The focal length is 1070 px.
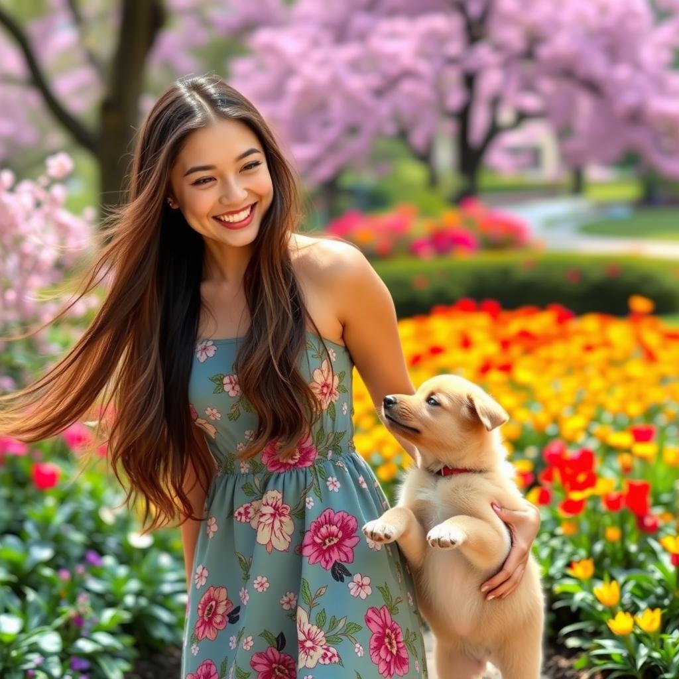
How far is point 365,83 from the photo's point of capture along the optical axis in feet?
63.1

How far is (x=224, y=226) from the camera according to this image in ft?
8.84

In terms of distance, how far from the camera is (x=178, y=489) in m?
2.91

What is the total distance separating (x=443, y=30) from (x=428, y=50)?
1.56 ft

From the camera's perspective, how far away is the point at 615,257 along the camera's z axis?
1270 centimetres

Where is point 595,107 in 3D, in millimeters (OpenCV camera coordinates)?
(4953, -4492, 20641)

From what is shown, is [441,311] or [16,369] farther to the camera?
[441,311]

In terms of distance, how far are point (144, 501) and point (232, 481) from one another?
1.63 metres

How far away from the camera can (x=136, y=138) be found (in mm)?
2912

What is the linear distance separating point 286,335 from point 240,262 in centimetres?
34

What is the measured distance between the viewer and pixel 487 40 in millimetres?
20344

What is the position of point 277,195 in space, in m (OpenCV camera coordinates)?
(-0.16, -0.37, 2.78)

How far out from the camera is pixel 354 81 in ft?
62.3

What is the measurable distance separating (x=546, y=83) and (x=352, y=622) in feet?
64.0

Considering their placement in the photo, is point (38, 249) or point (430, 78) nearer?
point (38, 249)

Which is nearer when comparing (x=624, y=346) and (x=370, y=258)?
(x=624, y=346)

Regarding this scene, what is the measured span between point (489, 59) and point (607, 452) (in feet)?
51.0

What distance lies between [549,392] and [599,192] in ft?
143

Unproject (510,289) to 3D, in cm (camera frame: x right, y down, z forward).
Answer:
(196, -57, 1219)

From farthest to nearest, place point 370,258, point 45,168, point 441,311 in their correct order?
1. point 45,168
2. point 370,258
3. point 441,311

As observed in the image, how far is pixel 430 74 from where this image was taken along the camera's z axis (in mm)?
19594

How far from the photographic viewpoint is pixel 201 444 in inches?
115

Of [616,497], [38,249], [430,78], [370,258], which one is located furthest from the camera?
[430,78]
